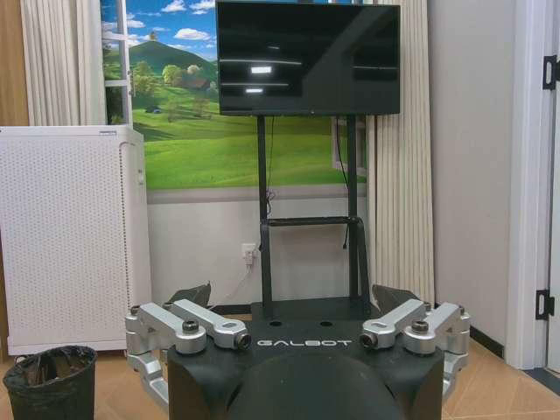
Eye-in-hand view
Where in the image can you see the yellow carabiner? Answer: not in the image
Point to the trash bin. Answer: (48, 385)
